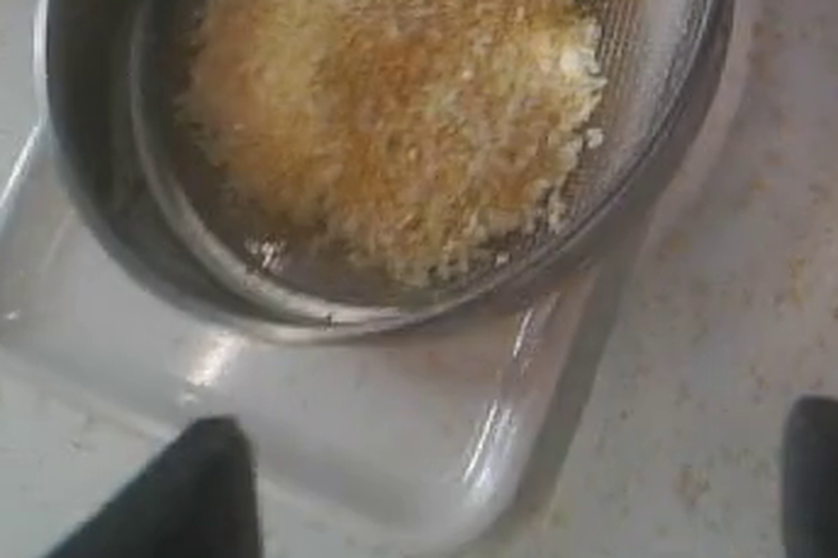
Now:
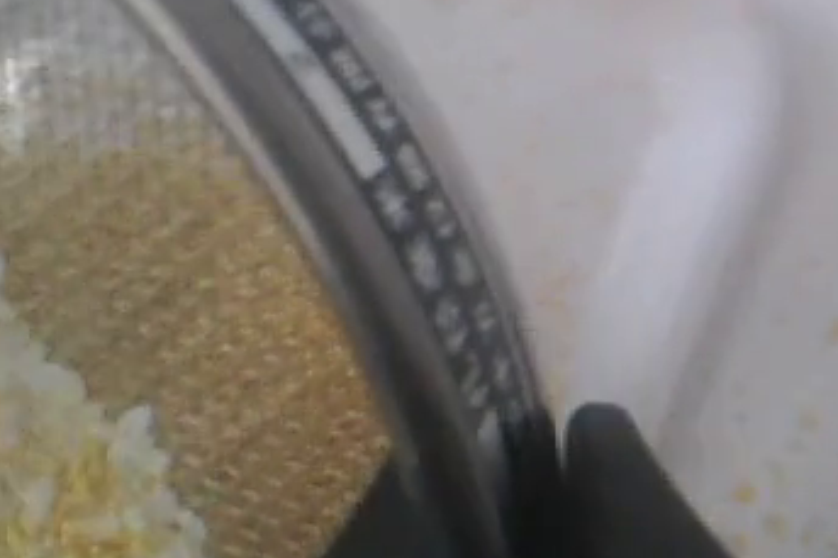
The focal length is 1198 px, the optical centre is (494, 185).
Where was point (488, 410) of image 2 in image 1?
moved
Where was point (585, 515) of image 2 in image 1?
on the gripper
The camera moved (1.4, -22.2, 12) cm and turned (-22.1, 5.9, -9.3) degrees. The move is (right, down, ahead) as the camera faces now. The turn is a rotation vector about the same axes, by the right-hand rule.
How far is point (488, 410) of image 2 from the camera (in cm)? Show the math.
Match in image 1: it moved, so can't triangulate
Depth by eye ≈ 8.9 cm
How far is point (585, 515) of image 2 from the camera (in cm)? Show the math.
Match in image 1: it moves with the camera, so can't triangulate
Depth by eye ≈ 9.3 cm
